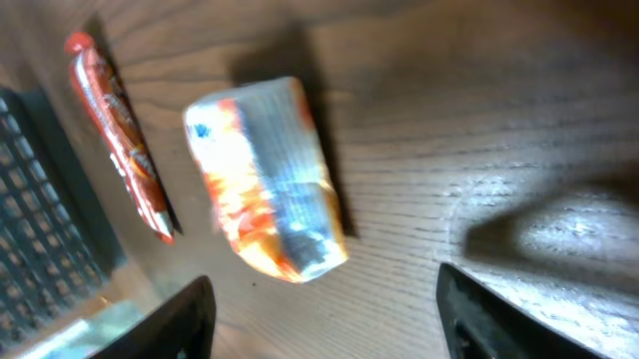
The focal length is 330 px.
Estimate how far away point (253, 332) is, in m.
0.27
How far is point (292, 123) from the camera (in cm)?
10.4
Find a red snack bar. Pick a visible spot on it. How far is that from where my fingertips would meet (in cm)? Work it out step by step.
Where the fingertips would meet: pixel (315, 297), depth ≈ 9.5 cm
Red snack bar: pixel (94, 81), depth ≈ 22.7 cm
Ahead = object depth - fingertip depth = 22.7 - 9.5 = 13.2 cm
Right of the fingertips ≈ -15.7 cm
Down from the fingertips ≈ -10.4 cm
Total distance = sqrt(ahead^2 + right^2 + down^2) = sqrt(13.2^2 + (-15.7)^2 + (-10.4)^2) = 23.0 cm
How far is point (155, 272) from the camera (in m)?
0.45
